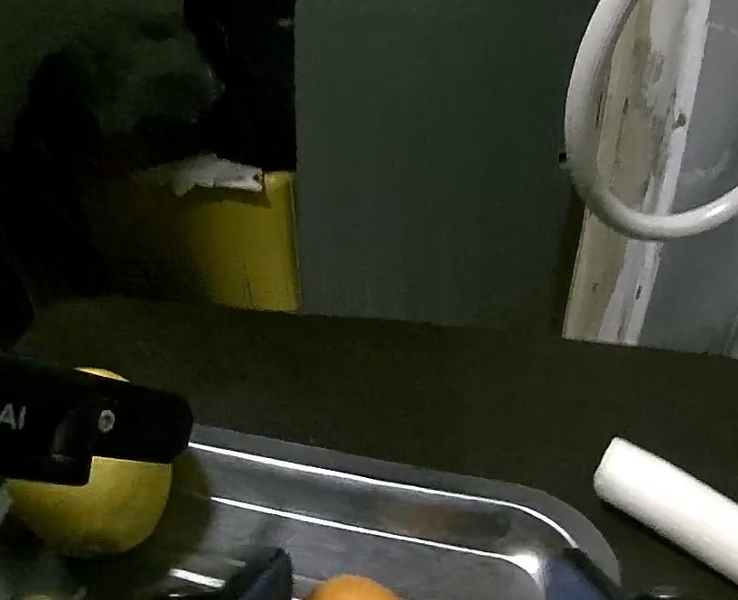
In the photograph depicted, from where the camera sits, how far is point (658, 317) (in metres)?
0.579

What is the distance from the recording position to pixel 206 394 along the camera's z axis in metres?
0.272

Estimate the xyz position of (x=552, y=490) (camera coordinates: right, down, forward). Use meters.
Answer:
(0.065, 0.067, 0.227)

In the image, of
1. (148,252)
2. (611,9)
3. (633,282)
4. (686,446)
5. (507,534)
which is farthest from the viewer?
(148,252)

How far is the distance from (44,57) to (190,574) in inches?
60.90

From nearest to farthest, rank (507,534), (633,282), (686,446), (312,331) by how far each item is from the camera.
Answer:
(507,534) < (686,446) < (312,331) < (633,282)

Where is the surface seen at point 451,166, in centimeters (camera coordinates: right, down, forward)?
(11.3, -18.9, 93.5)

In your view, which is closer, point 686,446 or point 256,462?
point 256,462

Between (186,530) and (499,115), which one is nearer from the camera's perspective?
(186,530)

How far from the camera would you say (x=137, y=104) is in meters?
1.367

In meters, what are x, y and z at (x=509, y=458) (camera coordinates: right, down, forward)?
(0.052, 0.058, 0.242)

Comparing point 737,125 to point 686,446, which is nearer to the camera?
point 686,446

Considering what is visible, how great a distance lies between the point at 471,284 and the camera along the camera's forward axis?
102.5 centimetres

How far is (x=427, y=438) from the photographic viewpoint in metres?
0.251

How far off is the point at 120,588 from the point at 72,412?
107 mm

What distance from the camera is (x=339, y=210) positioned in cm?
98.7

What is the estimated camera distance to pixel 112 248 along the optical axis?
1.591m

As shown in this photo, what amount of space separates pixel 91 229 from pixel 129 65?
1.399 feet

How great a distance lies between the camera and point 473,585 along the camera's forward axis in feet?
0.632

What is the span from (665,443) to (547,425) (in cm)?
4.9

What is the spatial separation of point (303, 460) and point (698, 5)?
44.8 cm

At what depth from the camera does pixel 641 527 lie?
211 mm

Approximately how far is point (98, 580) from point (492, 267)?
0.870 meters
